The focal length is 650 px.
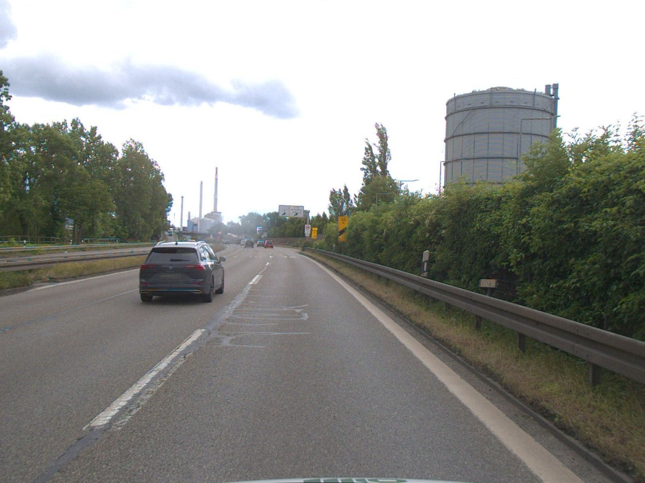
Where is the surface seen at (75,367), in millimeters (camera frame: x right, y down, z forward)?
(-2949, 1436, 7769)

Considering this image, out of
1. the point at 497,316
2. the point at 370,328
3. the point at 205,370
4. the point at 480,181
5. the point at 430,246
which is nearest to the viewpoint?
the point at 205,370

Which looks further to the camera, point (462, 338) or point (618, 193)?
point (462, 338)

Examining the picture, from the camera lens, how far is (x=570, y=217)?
7666 mm

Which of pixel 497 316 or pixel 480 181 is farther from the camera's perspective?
pixel 480 181

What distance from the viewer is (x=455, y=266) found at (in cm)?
1419

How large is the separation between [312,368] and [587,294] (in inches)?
137

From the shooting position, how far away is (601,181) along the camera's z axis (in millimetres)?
7355

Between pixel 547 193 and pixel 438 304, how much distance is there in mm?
4963

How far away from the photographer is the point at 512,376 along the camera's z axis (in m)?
6.76

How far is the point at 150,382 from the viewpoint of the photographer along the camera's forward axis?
701cm

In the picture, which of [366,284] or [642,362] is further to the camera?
[366,284]

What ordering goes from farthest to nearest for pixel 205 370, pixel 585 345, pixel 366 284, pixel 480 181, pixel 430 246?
pixel 366 284 → pixel 430 246 → pixel 480 181 → pixel 205 370 → pixel 585 345

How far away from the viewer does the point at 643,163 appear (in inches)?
255

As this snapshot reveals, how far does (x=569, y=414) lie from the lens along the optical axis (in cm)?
528

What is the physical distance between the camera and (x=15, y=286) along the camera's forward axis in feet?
65.9

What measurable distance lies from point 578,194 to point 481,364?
7.49ft

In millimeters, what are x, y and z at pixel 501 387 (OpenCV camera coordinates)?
(1878, 1456, 6838)

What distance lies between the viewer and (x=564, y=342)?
650cm

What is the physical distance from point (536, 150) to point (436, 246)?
25.8ft

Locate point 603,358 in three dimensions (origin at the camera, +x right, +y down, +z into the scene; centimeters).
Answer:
(246, 97, 570)

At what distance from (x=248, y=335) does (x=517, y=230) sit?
4.53 meters

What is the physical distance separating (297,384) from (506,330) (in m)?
3.41
